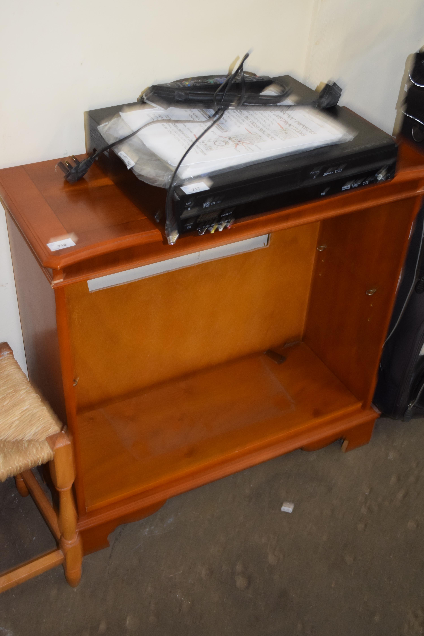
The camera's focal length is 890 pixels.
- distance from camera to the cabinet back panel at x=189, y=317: 1.729 meters
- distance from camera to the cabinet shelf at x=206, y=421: 1.740 meters
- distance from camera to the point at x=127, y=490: 1.596 meters
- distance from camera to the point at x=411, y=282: 1.694 meters
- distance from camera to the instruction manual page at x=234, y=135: 1.353 meters
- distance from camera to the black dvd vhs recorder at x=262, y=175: 1.295 meters
